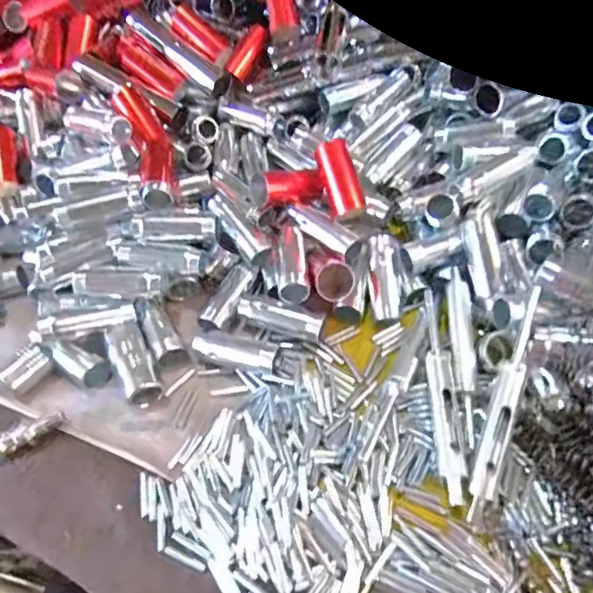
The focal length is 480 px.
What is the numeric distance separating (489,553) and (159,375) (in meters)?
0.247

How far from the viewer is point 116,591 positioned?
0.958ft

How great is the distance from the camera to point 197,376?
37.3 cm

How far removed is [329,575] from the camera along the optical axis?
11.04 inches

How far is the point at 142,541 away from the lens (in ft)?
0.992

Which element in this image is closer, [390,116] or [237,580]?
[237,580]

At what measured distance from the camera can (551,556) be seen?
0.918 feet

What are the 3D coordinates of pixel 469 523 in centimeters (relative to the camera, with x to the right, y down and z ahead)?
(10.3, 13.6, 28.8)

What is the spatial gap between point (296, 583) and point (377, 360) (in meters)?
0.161

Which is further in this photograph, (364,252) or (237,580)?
(364,252)

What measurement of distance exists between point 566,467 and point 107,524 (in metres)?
0.294

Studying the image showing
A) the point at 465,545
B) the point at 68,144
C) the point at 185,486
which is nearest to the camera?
the point at 465,545

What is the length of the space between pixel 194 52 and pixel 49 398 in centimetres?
36.4

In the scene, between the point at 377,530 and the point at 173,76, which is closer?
the point at 377,530

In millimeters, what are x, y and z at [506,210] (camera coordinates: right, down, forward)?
(177, -72, 405)

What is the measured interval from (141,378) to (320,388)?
13.0 centimetres

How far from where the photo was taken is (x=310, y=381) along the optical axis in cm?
35.4

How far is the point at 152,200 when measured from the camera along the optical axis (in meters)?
0.407

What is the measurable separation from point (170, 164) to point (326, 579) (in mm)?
347

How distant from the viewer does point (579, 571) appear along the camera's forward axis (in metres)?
0.274

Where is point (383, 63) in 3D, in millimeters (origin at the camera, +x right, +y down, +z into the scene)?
(90, -240, 496)

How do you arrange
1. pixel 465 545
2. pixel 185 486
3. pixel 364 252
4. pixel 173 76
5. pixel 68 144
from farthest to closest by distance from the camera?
pixel 173 76, pixel 68 144, pixel 364 252, pixel 185 486, pixel 465 545

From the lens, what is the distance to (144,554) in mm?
298
